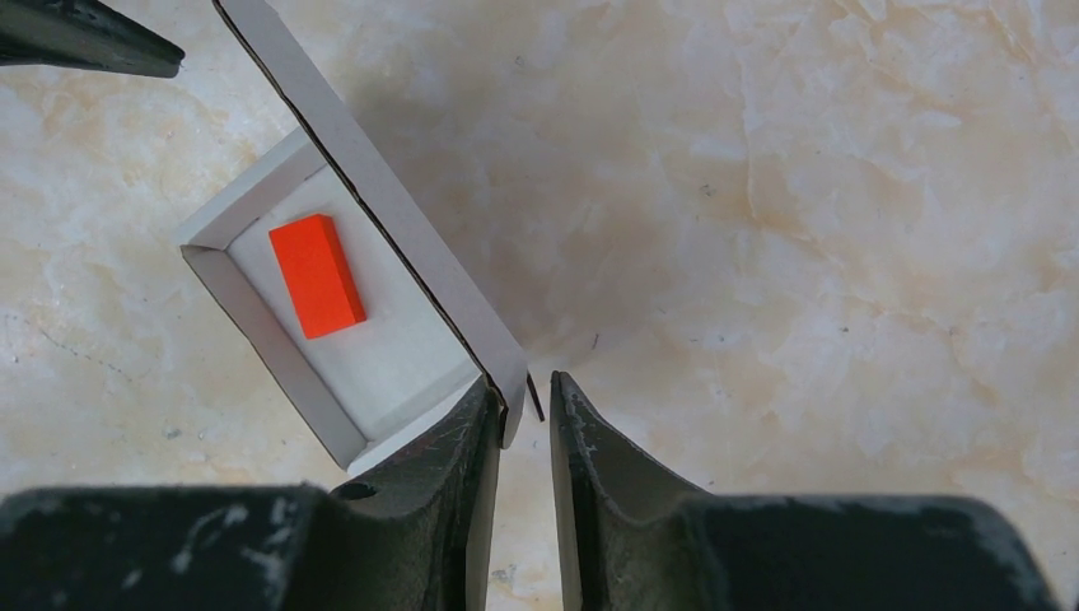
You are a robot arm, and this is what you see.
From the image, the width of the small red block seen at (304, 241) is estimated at 0.026 m.
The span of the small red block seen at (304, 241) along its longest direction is 0.050 m.
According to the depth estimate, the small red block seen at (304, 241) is 0.236 m from the camera.
